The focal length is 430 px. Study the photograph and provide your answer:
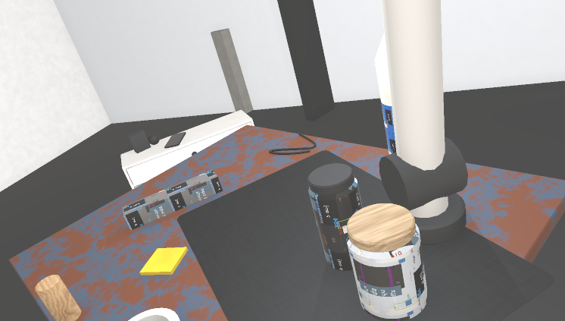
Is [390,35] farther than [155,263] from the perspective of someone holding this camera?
No

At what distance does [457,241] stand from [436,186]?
0.316 feet

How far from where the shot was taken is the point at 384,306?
518mm

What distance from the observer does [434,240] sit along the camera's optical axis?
0.63 m

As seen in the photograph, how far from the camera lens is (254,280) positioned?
67.1 cm

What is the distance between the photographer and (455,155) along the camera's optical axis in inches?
24.08

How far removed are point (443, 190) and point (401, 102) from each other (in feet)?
0.50

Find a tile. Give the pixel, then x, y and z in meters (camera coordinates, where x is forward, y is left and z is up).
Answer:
(163, 261), at (0.769, 0.213, -0.181)

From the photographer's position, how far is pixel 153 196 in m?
0.94

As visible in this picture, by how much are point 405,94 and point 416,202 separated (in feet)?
0.53

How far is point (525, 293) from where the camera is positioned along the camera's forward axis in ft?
1.71

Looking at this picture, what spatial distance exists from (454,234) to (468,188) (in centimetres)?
14.1

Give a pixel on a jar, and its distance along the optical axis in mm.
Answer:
(387, 262), 484 mm

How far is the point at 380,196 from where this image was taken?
2.588ft

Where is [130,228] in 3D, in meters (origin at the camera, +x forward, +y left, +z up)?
(0.911, 0.323, -0.145)

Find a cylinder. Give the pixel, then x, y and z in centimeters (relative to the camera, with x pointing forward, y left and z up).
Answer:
(58,300), at (67.1, 35.1, -21.8)

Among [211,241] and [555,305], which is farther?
[555,305]

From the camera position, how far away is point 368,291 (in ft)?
1.71

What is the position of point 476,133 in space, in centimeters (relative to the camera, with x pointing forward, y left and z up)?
(251.2, -115.0, 15.7)

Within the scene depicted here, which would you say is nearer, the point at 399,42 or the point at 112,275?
the point at 399,42
